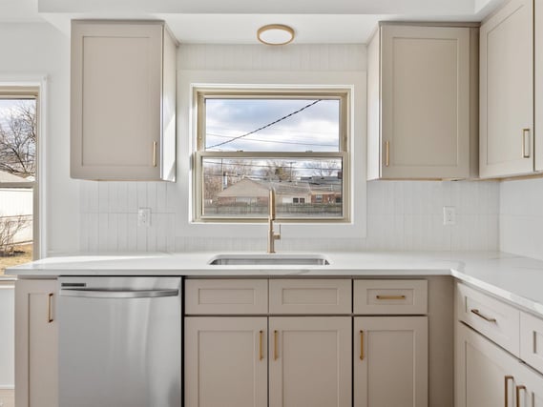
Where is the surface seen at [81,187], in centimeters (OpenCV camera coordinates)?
(-120, -10, 244)

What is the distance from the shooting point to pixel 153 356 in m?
1.78

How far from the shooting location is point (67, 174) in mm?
2440

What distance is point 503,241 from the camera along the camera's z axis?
91.0 inches

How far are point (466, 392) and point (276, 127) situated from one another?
181cm

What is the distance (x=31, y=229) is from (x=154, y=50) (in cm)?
144

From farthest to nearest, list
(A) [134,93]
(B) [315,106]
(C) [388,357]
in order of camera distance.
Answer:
(B) [315,106] → (A) [134,93] → (C) [388,357]

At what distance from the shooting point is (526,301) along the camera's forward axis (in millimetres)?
1199

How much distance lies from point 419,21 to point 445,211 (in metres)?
1.13

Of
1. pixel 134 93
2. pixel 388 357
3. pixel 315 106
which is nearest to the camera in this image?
pixel 388 357

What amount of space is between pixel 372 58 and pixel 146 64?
130 centimetres

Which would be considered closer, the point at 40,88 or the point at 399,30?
the point at 399,30

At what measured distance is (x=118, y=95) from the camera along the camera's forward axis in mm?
2120

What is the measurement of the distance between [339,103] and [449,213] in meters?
1.00

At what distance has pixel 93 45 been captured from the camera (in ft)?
6.95

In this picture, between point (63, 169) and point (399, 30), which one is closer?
point (399, 30)

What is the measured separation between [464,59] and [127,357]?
7.60ft

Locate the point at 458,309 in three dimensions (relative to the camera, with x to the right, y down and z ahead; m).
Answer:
(0.87, 0.49, 1.73)

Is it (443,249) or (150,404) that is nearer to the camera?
(150,404)

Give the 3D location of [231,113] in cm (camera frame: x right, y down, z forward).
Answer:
(-27, -60, 254)

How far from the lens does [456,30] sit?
2.05 m

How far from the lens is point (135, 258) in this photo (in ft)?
6.87

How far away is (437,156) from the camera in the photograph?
6.77ft
